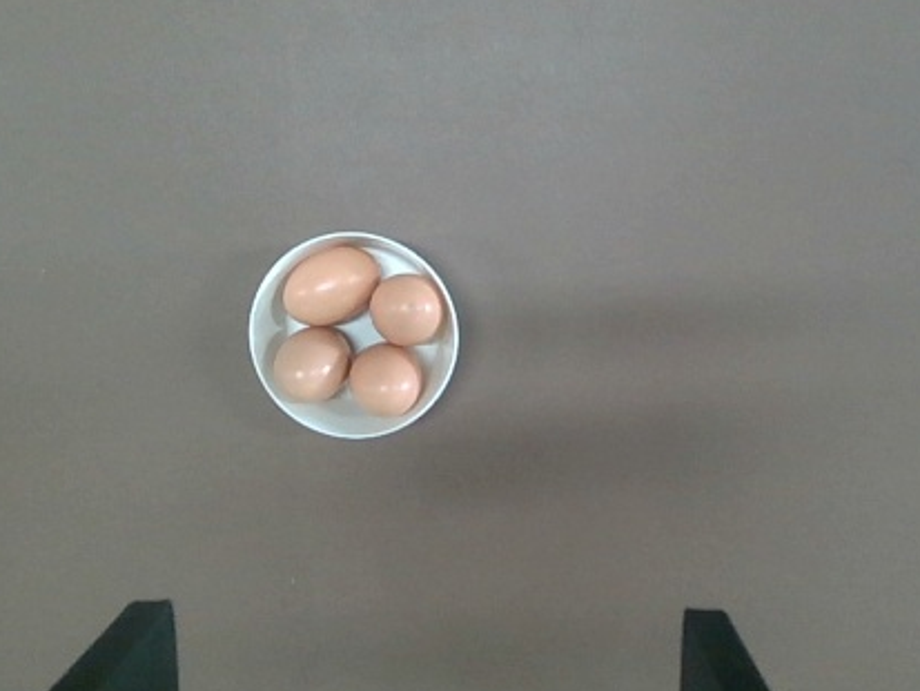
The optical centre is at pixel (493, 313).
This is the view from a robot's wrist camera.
Give the position of the topmost egg in the camera frame (x right, y down, z forward), in metres.
-0.091, -0.015, 0.492
